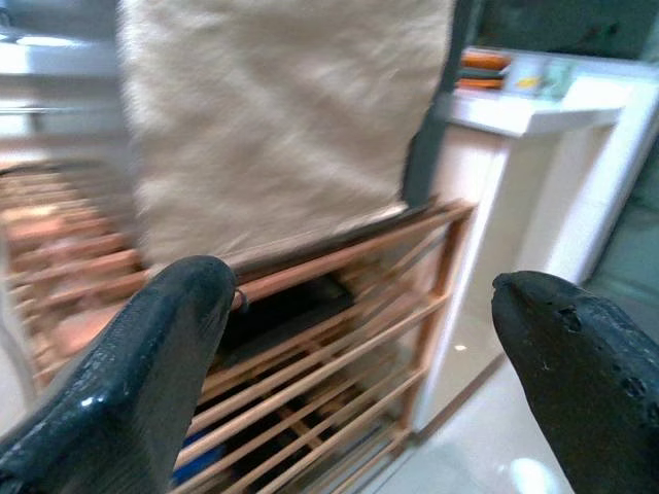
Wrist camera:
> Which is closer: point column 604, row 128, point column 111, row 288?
Point column 111, row 288.
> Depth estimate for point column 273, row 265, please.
About 449 mm from the camera.
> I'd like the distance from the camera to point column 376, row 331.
The depth is 739 mm.
